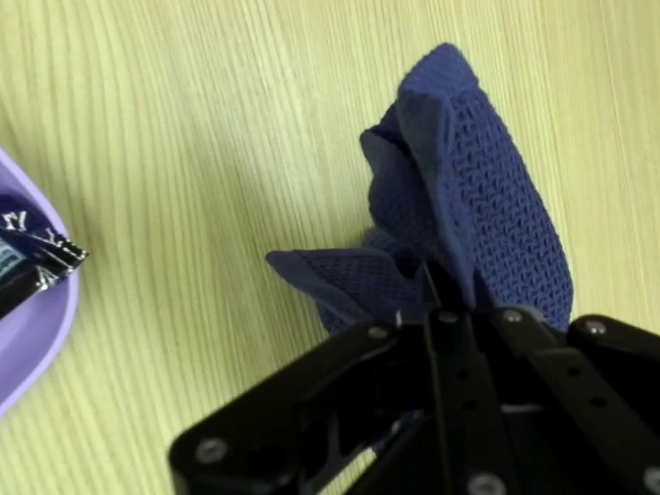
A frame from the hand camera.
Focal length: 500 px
Looking at this photo, is point (x=477, y=379) or point (x=458, y=268) farther from where the picture was taken?
Point (x=458, y=268)

Looking at this photo, is point (x=591, y=93) or point (x=134, y=276) farther from where the picture was taken?
Point (x=591, y=93)

Looking at this photo, is point (x=3, y=206) or point (x=202, y=166) farther from where the picture was taken?
Point (x=202, y=166)

